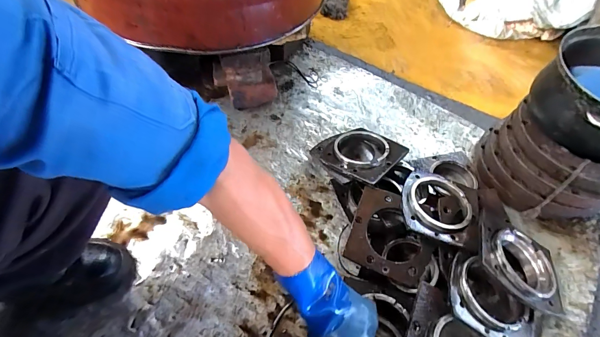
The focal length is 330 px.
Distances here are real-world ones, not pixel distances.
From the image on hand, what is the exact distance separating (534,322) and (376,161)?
37.8cm

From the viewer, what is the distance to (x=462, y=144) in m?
0.79

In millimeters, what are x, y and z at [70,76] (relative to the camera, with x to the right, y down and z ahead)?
(-143, -57, 203)

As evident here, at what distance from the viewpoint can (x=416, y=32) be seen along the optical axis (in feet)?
3.50

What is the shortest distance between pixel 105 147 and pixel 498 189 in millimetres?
718

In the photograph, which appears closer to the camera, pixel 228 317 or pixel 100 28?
pixel 100 28

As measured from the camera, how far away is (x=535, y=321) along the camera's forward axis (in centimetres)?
54.5

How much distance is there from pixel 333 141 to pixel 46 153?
58.0cm

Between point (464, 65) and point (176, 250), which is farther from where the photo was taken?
point (464, 65)

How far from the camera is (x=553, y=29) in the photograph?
1005 mm

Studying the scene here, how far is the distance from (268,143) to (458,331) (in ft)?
1.67

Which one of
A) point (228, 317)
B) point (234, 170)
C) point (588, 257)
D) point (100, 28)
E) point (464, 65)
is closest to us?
point (100, 28)

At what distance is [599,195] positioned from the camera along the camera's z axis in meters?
0.57

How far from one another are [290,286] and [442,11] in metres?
1.09

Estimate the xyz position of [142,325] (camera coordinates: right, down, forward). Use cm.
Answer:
(-25.0, 24.9, 51.5)

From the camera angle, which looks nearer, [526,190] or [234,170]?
[234,170]

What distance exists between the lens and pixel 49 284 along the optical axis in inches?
20.07

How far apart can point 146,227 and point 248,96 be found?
0.35m

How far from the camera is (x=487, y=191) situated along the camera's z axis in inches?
25.82

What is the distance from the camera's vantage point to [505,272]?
1.693ft

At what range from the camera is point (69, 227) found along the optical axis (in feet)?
1.21

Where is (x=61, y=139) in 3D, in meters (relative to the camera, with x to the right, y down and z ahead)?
(-0.157, -0.019, 0.214)

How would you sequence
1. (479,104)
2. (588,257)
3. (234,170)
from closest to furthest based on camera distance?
1. (234,170)
2. (588,257)
3. (479,104)
